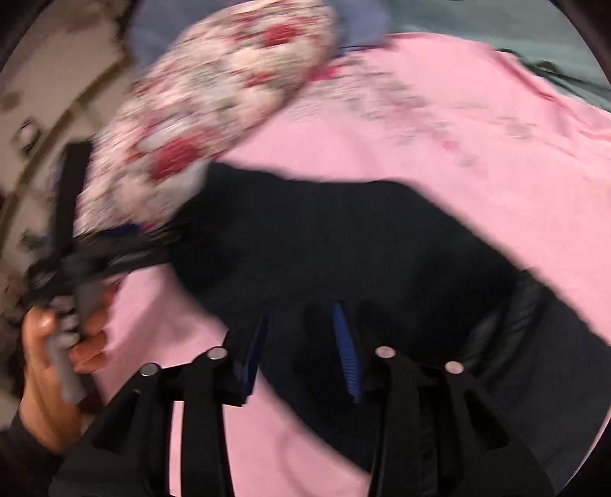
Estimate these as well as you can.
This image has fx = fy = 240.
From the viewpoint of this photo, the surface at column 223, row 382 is 66 mm away.
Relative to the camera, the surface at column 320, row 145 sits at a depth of 258 mm.
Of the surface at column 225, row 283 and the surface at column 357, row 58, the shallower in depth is the surface at column 225, row 283.
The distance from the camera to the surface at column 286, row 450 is 117 mm.
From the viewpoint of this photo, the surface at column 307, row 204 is 198 mm away.
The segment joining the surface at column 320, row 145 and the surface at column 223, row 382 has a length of 260 mm.
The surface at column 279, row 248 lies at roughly 191 mm from the camera.
